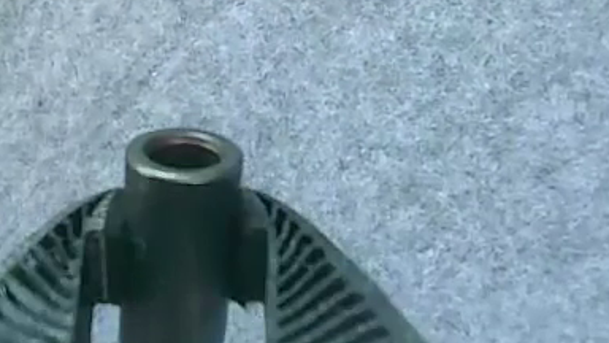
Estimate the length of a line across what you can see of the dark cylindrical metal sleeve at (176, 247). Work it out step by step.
Actual size ≈ 1.5 cm
Endpoints: (133, 246), (230, 250)
Apparent size = √((230 − 133)² + (250 − 246)²) = 97 px
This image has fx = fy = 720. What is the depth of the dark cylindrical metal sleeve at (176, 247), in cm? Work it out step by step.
Distance = focal length × actual size ÷ apparent size = 720 × 1.5 ÷ 97 = 11.1 cm
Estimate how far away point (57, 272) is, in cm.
10.2
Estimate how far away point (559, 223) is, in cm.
16.3
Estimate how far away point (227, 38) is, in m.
0.207
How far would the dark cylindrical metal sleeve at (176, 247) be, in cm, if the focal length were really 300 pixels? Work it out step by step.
Distance = focal length × actual size ÷ apparent size = 300 × 1.5 ÷ 97 = 4.6 cm
